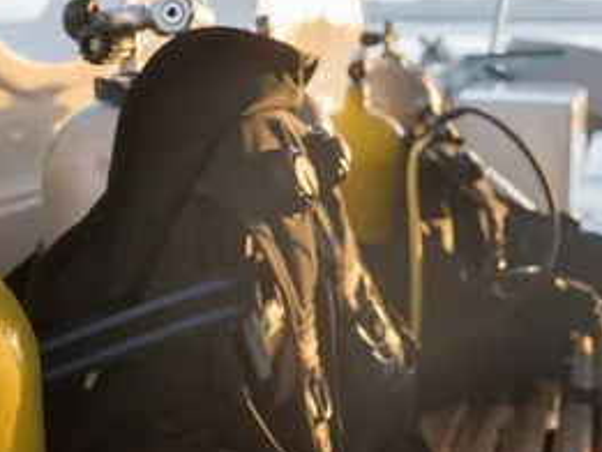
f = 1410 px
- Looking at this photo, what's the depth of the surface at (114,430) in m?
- 1.97 meters
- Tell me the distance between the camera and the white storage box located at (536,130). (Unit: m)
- 4.55 meters
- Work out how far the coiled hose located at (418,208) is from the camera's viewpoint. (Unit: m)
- 2.78 meters
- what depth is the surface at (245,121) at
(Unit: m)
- 2.05 meters
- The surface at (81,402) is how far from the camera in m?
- 1.99 meters
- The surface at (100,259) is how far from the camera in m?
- 2.02 meters
